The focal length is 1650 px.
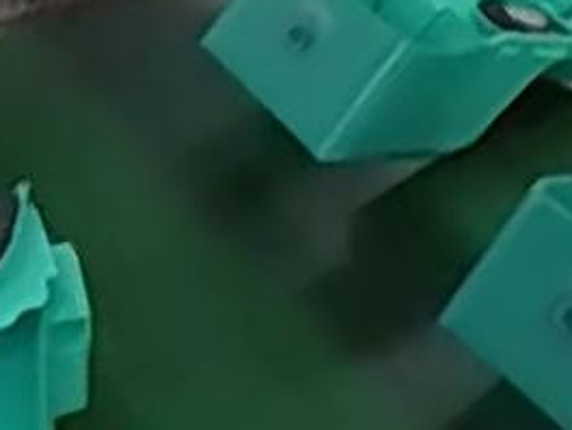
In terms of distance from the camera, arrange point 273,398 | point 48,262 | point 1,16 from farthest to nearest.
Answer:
1. point 1,16
2. point 273,398
3. point 48,262

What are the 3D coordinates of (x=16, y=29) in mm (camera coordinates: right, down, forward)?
(-96, -66, 597)

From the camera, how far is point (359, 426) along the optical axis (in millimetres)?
458

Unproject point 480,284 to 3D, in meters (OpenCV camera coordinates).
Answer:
(0.054, 0.019, 0.454)

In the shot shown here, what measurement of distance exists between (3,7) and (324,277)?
17.0cm

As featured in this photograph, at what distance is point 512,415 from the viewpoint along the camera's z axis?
0.469 m

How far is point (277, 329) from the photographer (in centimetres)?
49.0

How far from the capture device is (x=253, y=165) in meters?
0.548

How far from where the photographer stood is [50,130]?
553 millimetres

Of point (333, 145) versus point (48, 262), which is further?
point (333, 145)

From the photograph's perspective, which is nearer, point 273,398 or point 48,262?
point 48,262

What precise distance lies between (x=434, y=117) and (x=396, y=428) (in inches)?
4.42

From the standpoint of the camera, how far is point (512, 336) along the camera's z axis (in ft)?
1.460

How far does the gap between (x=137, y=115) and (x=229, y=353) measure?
4.85 inches

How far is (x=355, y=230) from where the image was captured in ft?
1.740

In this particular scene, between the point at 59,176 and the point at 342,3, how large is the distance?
0.105 m

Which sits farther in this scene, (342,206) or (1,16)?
(1,16)

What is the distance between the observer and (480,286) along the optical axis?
45.4 centimetres

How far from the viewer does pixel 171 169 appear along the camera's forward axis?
543mm

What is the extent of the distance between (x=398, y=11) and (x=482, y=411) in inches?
7.00

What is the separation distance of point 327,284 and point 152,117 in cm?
9.7

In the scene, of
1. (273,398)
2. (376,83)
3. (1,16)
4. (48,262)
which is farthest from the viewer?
(1,16)

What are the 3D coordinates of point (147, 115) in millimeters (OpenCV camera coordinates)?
(-47, -34, 568)
